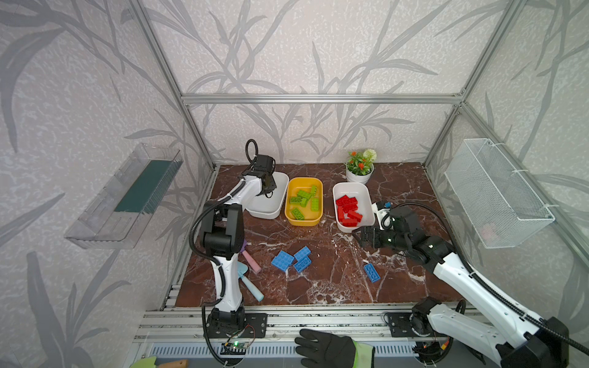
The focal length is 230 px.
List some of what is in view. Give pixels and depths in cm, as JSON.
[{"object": "green lego brick", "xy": [306, 194], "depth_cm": 108.2}, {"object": "green lego brick", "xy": [315, 206], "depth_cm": 103.3}, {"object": "blue lego brick", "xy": [372, 274], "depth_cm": 84.3}, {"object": "green lego brick", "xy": [298, 215], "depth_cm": 100.2}, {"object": "black work glove", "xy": [313, 346], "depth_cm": 70.0}, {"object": "potted artificial flower plant", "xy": [359, 167], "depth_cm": 101.5}]
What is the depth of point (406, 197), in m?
1.10
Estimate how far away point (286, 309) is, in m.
0.80
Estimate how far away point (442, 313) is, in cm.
61.1
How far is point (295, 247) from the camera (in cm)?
93.2
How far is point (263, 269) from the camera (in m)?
0.87
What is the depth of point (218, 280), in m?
0.60
